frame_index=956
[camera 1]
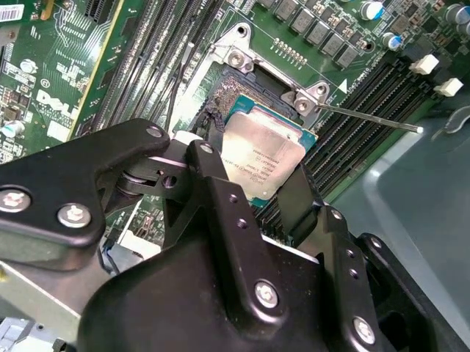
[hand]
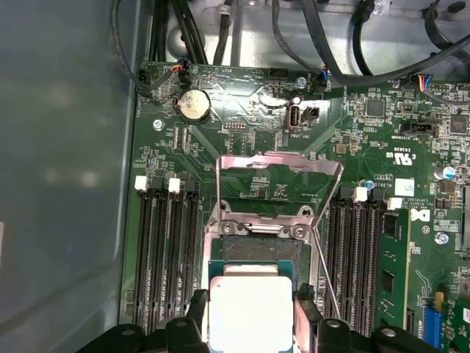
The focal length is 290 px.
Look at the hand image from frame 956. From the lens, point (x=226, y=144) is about 19.7 cm away.
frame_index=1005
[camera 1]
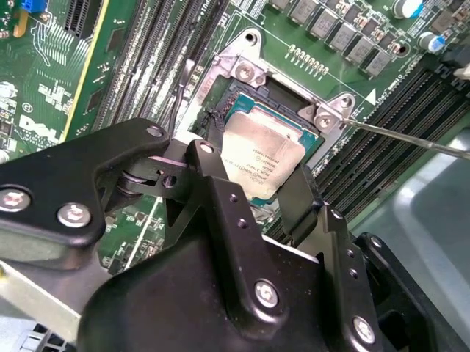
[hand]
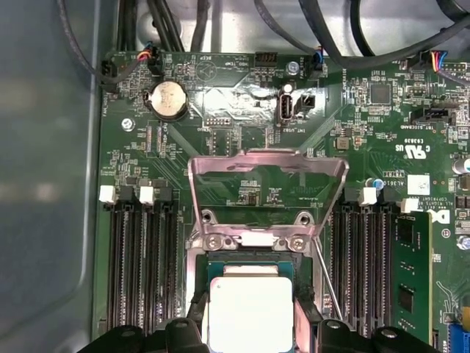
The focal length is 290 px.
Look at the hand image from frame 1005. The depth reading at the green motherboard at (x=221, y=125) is 16.9 cm.
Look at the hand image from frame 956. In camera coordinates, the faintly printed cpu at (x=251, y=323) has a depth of 14.2 cm.
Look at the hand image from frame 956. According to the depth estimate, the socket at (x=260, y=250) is 18.9 cm from the camera.
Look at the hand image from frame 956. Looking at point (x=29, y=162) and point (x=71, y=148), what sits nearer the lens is point (x=29, y=162).
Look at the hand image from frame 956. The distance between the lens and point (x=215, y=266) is 15.4 cm.
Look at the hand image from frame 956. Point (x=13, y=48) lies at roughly 8.6 cm from the camera.
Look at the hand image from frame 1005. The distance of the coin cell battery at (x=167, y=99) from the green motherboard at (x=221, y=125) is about 3.3 cm.
